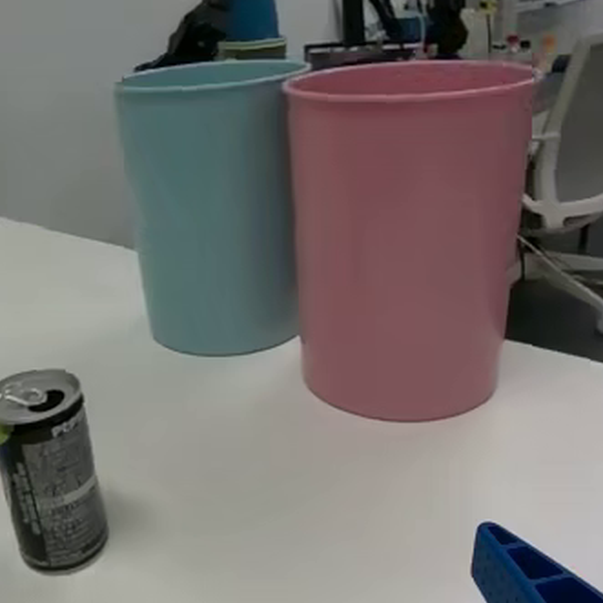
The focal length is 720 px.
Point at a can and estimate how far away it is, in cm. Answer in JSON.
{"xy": [46, 470], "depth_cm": 36.7}
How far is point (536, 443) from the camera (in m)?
0.468
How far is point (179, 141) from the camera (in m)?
0.532
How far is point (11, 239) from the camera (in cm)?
95.7
